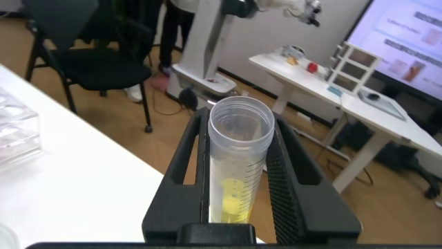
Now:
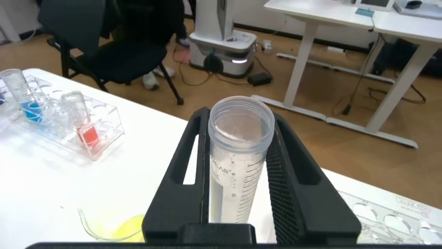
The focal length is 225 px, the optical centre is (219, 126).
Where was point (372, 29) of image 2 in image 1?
[339, 107]
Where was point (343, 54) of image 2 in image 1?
[310, 123]
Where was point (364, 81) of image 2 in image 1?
[325, 153]
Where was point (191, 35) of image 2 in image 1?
[174, 66]
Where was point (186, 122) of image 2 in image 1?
[127, 154]
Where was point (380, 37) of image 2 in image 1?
[344, 116]
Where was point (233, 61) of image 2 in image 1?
[208, 101]
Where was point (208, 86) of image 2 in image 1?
[177, 119]
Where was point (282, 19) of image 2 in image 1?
[263, 76]
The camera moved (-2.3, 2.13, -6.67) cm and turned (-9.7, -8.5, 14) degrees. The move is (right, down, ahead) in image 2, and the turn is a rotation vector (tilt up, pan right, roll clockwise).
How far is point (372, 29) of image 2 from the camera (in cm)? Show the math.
In image 1: (339, 107)
Lens distortion: small
Without the rotation = (339, 107) rotated by (9.7, 8.5, -14) degrees = (378, 27)
Disparity in x = 378 - 372 = 6 px, too small to triangulate
Depth by eye: about 116.9 cm
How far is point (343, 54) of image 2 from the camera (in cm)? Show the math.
In image 1: (310, 123)
Lens distortion: small
Without the rotation = (310, 123) rotated by (9.7, 8.5, -14) degrees = (346, 54)
Disparity in x = 346 - 343 = 3 px, too small to triangulate
Depth by eye: about 265.0 cm
